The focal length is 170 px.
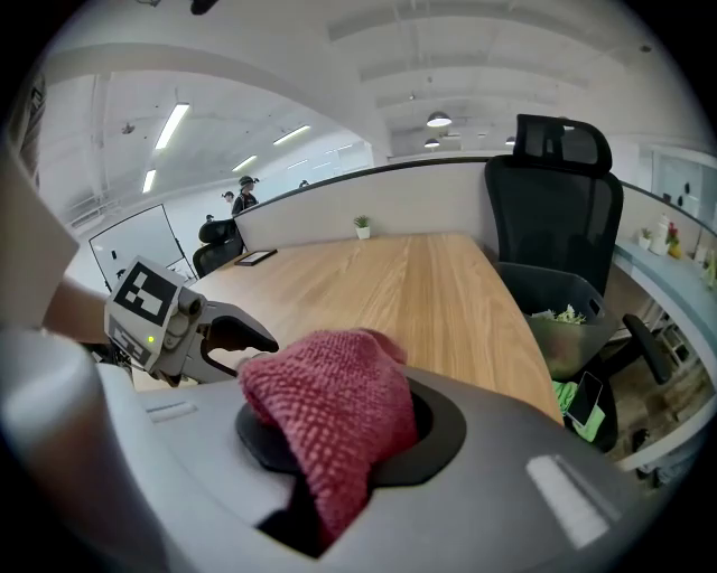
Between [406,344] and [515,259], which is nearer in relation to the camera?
[406,344]

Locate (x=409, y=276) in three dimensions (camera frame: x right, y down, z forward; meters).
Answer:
(0.109, -0.007, 0.351)

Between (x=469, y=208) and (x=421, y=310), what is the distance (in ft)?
1.58

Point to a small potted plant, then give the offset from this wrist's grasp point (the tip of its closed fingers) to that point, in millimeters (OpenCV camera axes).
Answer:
(361,226), offset (19, -264, 539)

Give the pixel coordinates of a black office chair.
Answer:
[556,200]

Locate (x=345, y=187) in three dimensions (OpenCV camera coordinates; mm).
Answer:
(-49, -364, 612)

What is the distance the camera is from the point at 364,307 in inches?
11.64

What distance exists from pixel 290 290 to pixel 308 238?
44.4 cm

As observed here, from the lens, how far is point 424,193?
53.3 cm

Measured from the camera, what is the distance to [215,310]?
0.18m

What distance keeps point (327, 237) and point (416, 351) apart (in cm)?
65.3

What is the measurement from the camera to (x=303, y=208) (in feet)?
2.35

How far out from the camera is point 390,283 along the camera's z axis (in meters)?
0.34

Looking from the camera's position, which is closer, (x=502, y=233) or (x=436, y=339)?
(x=436, y=339)

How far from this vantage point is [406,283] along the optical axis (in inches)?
13.12

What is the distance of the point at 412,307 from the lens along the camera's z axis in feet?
0.88

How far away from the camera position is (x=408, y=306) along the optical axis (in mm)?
274

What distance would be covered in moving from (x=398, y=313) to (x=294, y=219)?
709 mm

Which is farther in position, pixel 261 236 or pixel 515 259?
pixel 261 236
